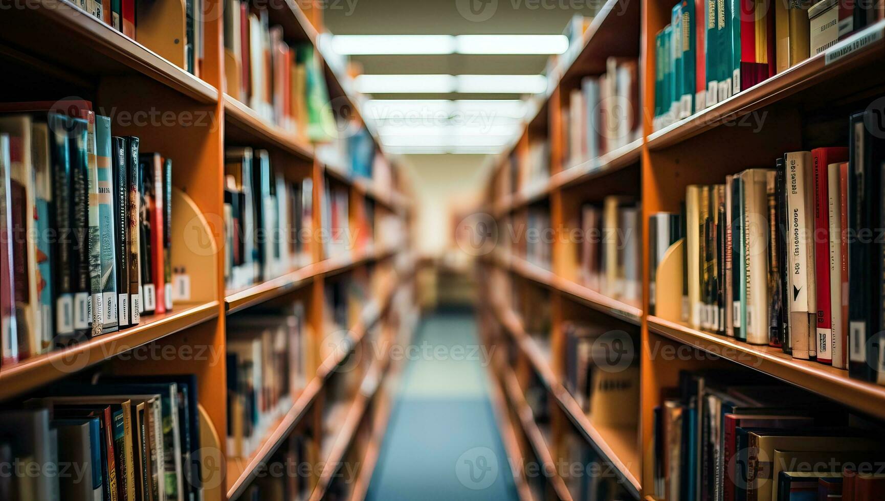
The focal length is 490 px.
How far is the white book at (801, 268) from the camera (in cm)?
72.8
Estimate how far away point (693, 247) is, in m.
0.990
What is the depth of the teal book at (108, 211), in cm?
69.7
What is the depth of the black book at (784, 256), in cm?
75.7
